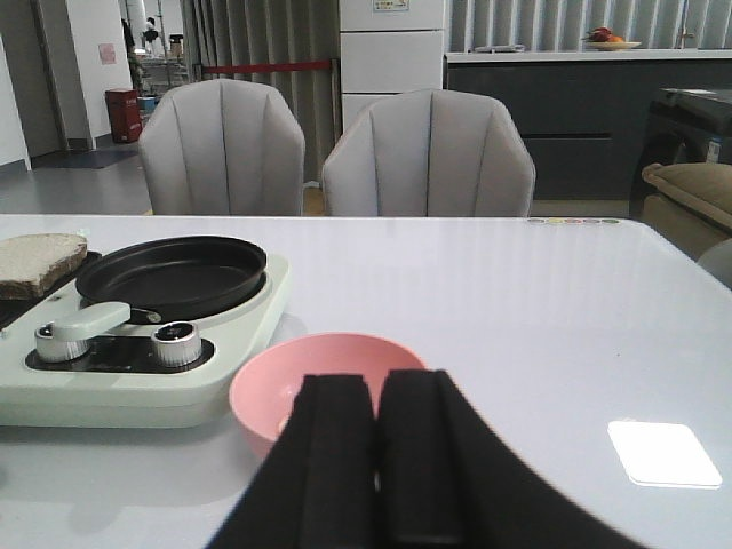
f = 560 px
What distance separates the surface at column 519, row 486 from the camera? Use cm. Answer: Looks like 7.6 centimeters.
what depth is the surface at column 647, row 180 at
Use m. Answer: Maybe 1.587 meters.
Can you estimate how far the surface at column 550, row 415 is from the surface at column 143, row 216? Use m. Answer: Roughly 0.736 meters in a straight line.
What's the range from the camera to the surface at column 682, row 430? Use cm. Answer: 41.0 centimeters or so.
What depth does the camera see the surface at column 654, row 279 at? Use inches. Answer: Approximately 26.1 inches.
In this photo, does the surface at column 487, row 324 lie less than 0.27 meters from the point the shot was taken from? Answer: No
